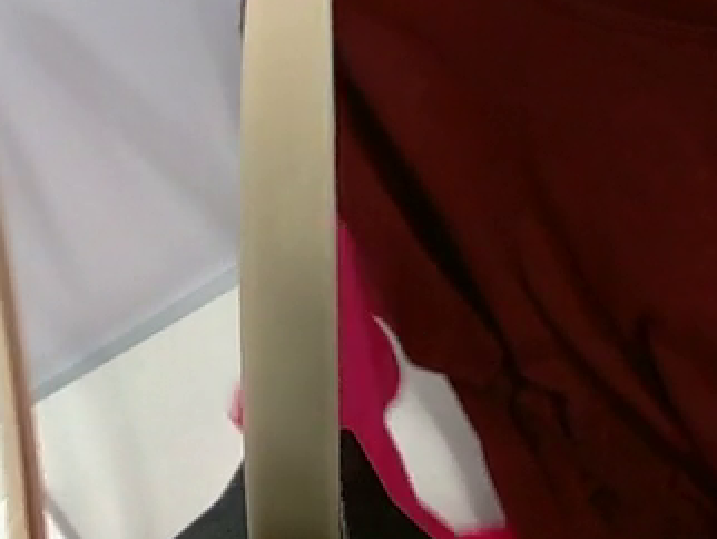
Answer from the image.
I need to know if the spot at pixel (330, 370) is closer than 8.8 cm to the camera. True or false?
True.
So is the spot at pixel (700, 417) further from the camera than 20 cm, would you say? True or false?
True.
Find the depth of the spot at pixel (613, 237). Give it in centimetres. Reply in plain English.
The spot at pixel (613, 237) is at a depth of 43.7 cm.
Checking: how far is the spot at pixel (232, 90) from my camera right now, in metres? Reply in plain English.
The estimated depth of the spot at pixel (232, 90) from the camera is 0.591 m.
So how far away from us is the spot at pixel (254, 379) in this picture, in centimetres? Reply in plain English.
From the lens, the spot at pixel (254, 379) is about 7.0 cm away.
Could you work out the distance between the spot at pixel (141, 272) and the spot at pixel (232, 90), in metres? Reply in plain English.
The spot at pixel (232, 90) lies at a distance from the spot at pixel (141, 272) of about 0.167 m.
